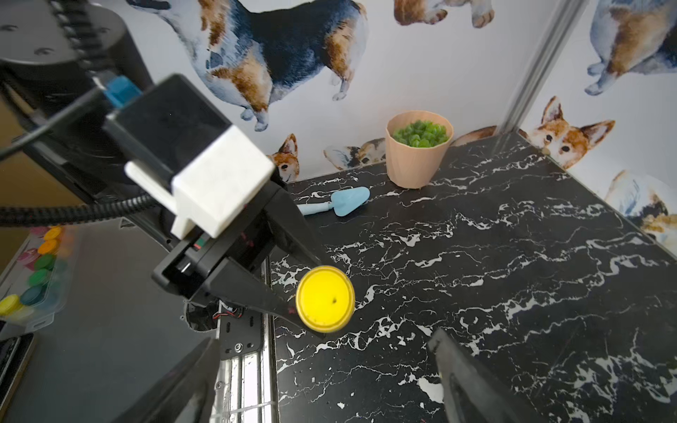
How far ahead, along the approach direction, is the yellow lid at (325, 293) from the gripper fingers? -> Roughly 1.4 inches.
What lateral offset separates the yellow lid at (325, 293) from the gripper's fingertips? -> 0.1 inches to the left.
